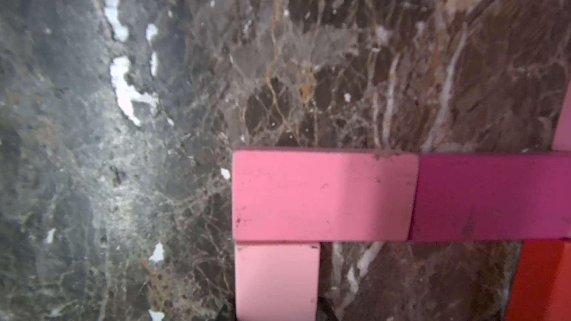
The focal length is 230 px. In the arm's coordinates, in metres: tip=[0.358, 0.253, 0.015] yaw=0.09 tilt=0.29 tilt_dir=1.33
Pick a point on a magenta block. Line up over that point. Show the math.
Magenta block: pixel (498, 198)
Going straight down, the gripper lands at: (275, 308)
Error right in the image ≈ 0.075 m
Error up in the image ≈ 0.047 m
Image right, in the arm's axes = (cos(yaw), sin(yaw)) = (cos(0.09), sin(0.09)) = (0.996, 0.090)
Image up, in the arm's axes = (-sin(yaw), cos(yaw)) = (-0.090, 0.996)
Move = error right · image right + error up · image up = 0.075 · (0.996, 0.090) + 0.047 · (-0.090, 0.996) = (0.070, 0.054) m
New position = tip + move = (0.358, 0.253) + (0.070, 0.054) = (0.428, 0.307) m
Length of the move = √(0.070² + 0.054²) = 0.088 m
Lined up already (within 0.02 m)? 0.088 ≥ 0.02, so no
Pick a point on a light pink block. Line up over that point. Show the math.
Light pink block: pixel (277, 297)
Going straight down, the gripper lands at: (275, 308)
Error right in the image ≈ -0.001 m
Error up in the image ≈ 0.013 m
Image right, in the arm's axes = (cos(yaw), sin(yaw)) = (cos(0.09), sin(0.09)) = (0.996, 0.090)
Image up, in the arm's axes = (-sin(yaw), cos(yaw)) = (-0.090, 0.996)
Move = error right · image right + error up · image up = -0.001 · (0.996, 0.090) + 0.013 · (-0.090, 0.996) = (-0.002, 0.013) m
New position = tip + move = (0.358, 0.253) + (-0.002, 0.013) = (0.356, 0.266) m
Length of the move = √((-0.002)² + 0.013²) = 0.013 m
Lined up already (within 0.02 m)? 0.013 < 0.02, so yes
